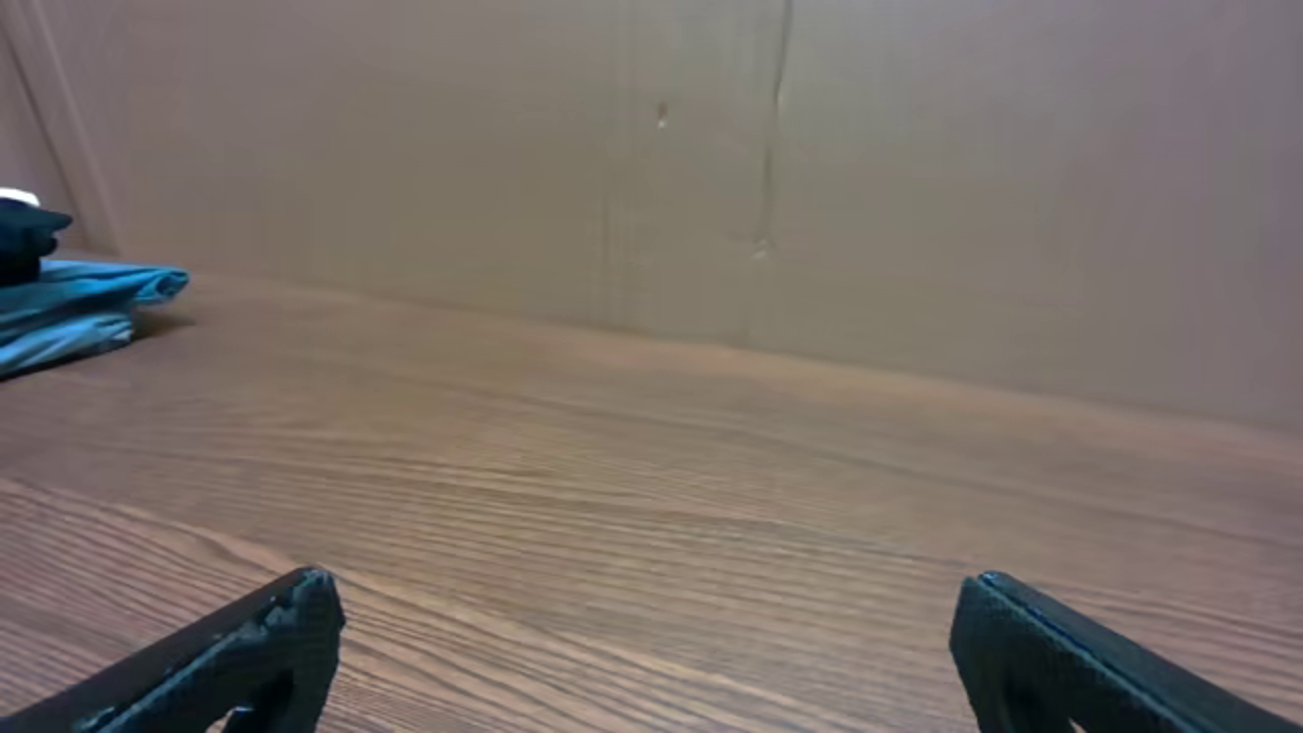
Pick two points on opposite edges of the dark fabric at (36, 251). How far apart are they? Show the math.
Actual size ≈ 5.7 cm
Opposite edges: (36, 208), (36, 277)
Size in the image = 277 - 208 = 69 px
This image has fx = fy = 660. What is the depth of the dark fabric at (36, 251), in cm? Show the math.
Depth = focal length · actual size / size in the image = 660 · 5.7 / 69 = 54.5 cm
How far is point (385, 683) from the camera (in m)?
0.295
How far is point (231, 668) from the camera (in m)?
0.071
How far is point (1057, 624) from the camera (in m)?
0.074
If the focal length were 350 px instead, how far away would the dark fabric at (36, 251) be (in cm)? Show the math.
Depth = focal length · actual size / size in the image = 350 · 5.7 / 69 = 28.9 cm
